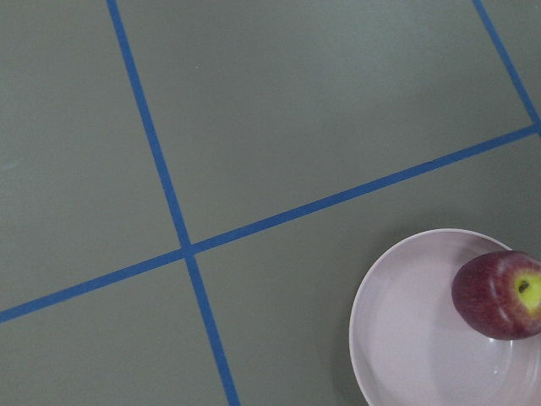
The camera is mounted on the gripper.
Say the depth of the surface at [363, 41]. [inches] A rough figure will do. Just the number.
17

The plate at [405, 338] and the apple at [499, 293]: distance (inches)? A rough figure will do. Just the number.
4

What is the distance between the surface at [502, 216] and the surface at [363, 41], measured point to point (inches)? A rough figure will do. Just the number.
10

Tell me how far into the scene the plate at [405, 338] sits, measured from the camera. [inches] A rough figure will do. Just the number.
15

Camera distance of the apple at [499, 293] (inches)? A rough figure will do. Just the number.
13

